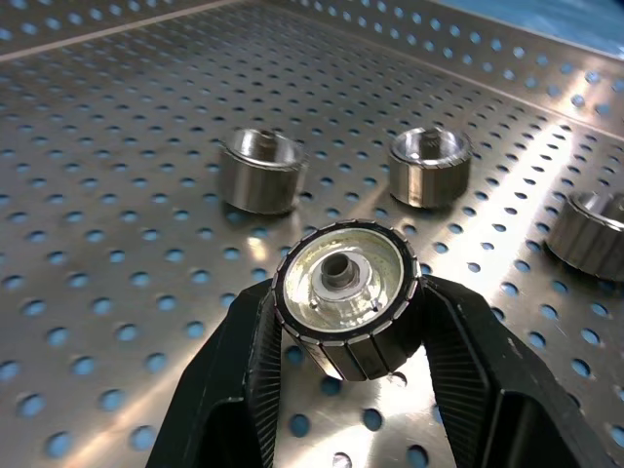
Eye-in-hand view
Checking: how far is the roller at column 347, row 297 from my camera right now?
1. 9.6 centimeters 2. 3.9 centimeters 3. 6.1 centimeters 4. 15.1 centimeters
1.
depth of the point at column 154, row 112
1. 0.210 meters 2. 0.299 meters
1.
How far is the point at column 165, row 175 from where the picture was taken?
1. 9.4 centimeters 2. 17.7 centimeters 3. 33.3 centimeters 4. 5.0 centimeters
2.
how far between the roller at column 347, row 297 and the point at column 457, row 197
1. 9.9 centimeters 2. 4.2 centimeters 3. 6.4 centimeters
1.
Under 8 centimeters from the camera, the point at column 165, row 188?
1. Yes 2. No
2.
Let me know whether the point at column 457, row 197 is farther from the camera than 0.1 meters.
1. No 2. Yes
2.
